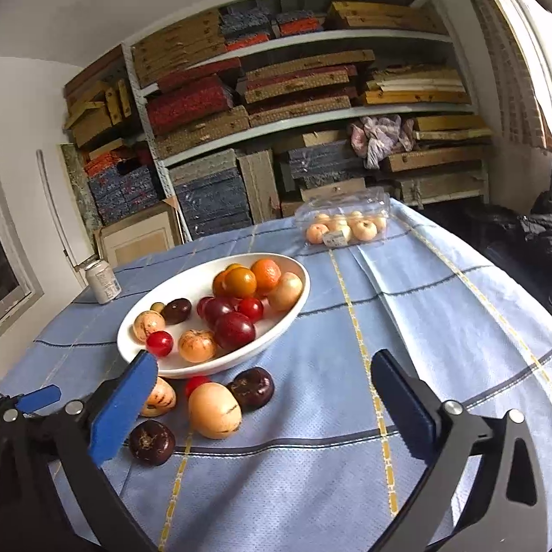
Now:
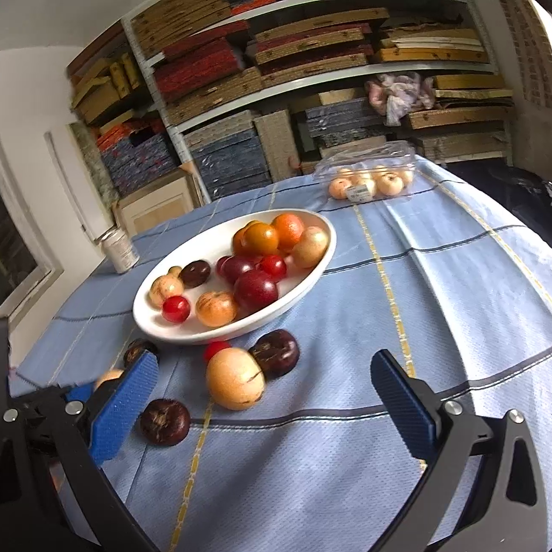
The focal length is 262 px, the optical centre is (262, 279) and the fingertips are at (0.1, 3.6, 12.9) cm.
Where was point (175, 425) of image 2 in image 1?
[160, 446]
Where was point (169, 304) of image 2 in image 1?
[153, 339]
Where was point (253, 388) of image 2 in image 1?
[232, 419]
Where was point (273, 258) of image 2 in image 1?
[250, 301]
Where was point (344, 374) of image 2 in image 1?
[315, 407]
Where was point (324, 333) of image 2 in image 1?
[297, 371]
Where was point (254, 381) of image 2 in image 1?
[233, 413]
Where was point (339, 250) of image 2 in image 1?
[313, 294]
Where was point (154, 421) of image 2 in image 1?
[141, 441]
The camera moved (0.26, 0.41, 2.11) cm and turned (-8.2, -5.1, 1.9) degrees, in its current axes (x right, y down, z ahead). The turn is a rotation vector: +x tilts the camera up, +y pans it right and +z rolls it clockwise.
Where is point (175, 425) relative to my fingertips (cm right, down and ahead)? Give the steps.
In image 1: (160, 446)
Lens distortion: too large to triangulate
Depth ≈ 16.7 cm
Right of the camera ≈ -6.5 cm
Down from the camera ≈ 10.9 cm
Offset = (right, down, depth) - fingertips = (-6.5, 10.9, 16.7) - (0.1, 3.6, 12.9) = (-6.6, 7.3, 3.8) cm
Between the fingers? no
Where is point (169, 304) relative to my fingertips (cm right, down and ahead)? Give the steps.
In image 1: (153, 339)
Lens distortion: too large to triangulate
Depth ≈ 27.2 cm
Right of the camera ≈ -10.2 cm
Down from the camera ≈ 2.7 cm
Offset = (right, down, depth) - fingertips = (-10.2, 2.7, 27.2) - (0.1, 3.6, 12.9) = (-10.3, -0.9, 14.3) cm
Between the fingers? no
